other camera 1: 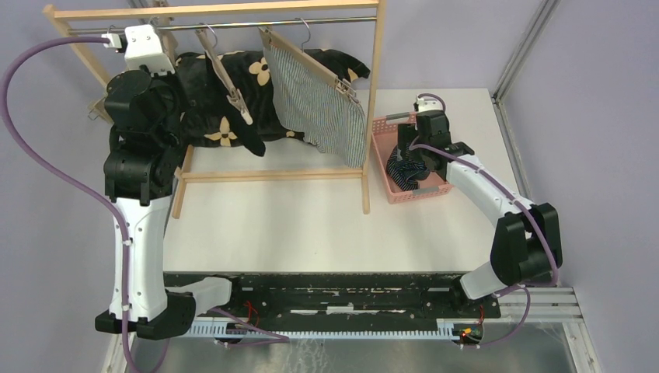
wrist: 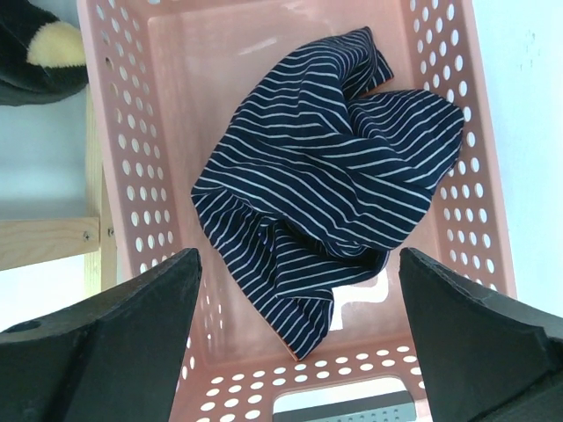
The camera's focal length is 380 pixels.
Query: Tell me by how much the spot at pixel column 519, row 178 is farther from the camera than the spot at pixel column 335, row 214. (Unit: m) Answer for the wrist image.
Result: 0.09
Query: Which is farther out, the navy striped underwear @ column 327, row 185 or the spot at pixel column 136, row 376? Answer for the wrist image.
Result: navy striped underwear @ column 327, row 185
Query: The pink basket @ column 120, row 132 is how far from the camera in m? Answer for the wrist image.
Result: 0.22
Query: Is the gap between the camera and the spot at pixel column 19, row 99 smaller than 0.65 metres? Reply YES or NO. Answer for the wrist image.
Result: YES
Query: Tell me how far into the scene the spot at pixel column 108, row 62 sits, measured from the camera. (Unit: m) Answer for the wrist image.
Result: 0.22
